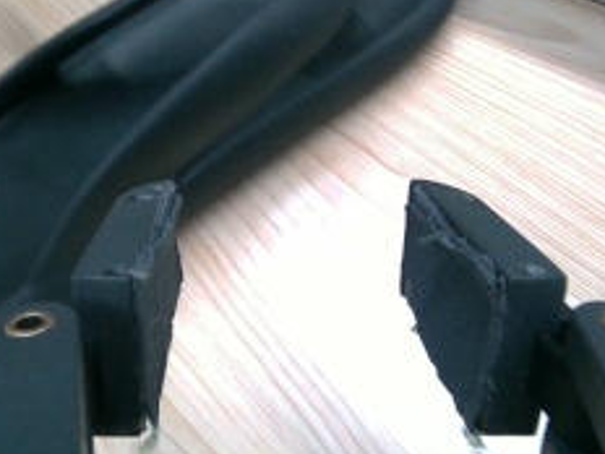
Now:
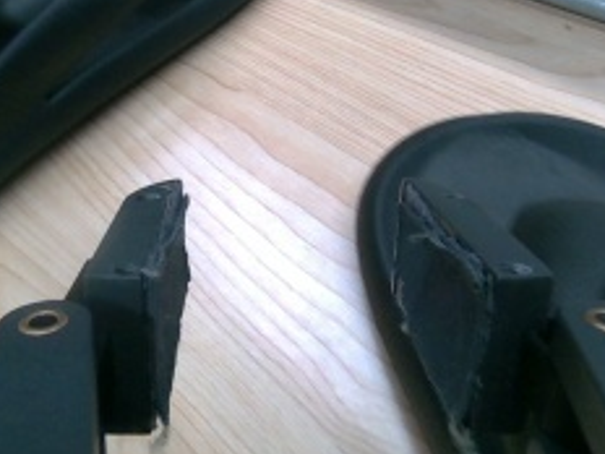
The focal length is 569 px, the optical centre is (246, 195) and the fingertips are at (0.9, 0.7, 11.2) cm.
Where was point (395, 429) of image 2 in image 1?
out of view
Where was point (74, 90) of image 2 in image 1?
[210, 166]
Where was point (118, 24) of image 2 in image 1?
[274, 89]
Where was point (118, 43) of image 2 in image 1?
[265, 108]
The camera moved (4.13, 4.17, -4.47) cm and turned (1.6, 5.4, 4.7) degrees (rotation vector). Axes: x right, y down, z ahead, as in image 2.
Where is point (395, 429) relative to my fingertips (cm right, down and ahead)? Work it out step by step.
Match in image 1: out of view, so can't triangulate
Depth: about 16.4 cm
Right of the camera = (x - centre x) * depth / focal length = (395 - 246) * 16.4 / 569 = 4.3 cm
Down from the camera = (y - centre y) * depth / focal length = (429 - 195) * 16.4 / 569 = 6.7 cm
Offset = (right, down, depth) - fingertips = (4.3, 6.7, 16.4) - (0.9, 0.7, 11.2) = (3.4, 6.0, 5.2) cm
Would closing now pinch that exact spot? no
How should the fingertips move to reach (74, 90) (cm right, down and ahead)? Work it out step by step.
Match in image 1: (210, 166)
Lens distortion: small
Without the rotation = (210, 166) rotated by (-1.6, -5.4, -4.7) degrees = (154, 187)
Disparity in y = 187 - 90 = 97 px
Pixels from centre = 187 - 195 = -8 px
Depth = (focal length * move down - pixels from centre * move ahead) / disparity = (569 * 4.17 - (-8) * (-4.47)) / 97 = (2372.73 - 35.76) / 97 = 2336.97 / 97 = 24.1 cm
Right of the camera = (x - centre x) * depth / focal length = (74 - 246) * 24.1 / 569 = -7.3 cm
Down from the camera = (y - centre y) * depth / focal length = (90 - 195) * 24.1 / 569 = -4.4 cm
Offset = (right, down, depth) - fingertips = (-7.3, -4.4, 24.1) - (0.9, 0.7, 11.2) = (-8.2, -5.1, 12.9) cm
Would closing now pinch that exact spot? no
